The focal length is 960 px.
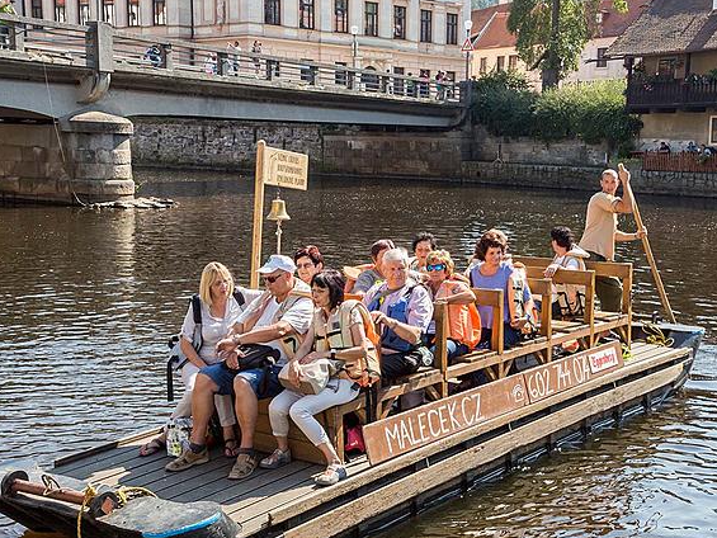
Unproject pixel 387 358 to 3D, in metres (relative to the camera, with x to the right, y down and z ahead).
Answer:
(0.26, 0.80, 8.54)

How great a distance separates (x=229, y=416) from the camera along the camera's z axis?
8104 millimetres

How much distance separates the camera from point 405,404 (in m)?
9.07

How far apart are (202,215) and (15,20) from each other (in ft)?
26.4

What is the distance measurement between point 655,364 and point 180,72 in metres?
26.9

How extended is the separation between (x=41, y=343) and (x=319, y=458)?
7942mm

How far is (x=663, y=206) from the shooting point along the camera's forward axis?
37.3 m

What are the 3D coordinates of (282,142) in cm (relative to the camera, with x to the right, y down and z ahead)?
(-464, -772, 5928)

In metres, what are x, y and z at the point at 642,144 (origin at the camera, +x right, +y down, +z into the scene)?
(14.27, -6.28, 47.82)

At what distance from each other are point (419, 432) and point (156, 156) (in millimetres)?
54758

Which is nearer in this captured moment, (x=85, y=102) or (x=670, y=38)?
(x=85, y=102)

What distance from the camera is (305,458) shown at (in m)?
8.01

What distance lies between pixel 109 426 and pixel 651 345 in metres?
7.03

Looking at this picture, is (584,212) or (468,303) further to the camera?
(584,212)

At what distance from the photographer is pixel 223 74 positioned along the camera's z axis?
38.2m

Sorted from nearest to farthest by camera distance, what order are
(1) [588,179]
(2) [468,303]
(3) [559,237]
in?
(2) [468,303] < (3) [559,237] < (1) [588,179]

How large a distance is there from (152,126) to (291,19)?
1090 cm

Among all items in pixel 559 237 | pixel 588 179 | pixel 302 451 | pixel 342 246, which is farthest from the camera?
pixel 588 179

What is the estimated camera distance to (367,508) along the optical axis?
25.6ft

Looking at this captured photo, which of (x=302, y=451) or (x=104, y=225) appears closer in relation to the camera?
(x=302, y=451)

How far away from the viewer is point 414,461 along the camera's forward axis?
27.2ft

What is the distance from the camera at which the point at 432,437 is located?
8622 millimetres

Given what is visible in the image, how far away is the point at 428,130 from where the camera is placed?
5432 cm
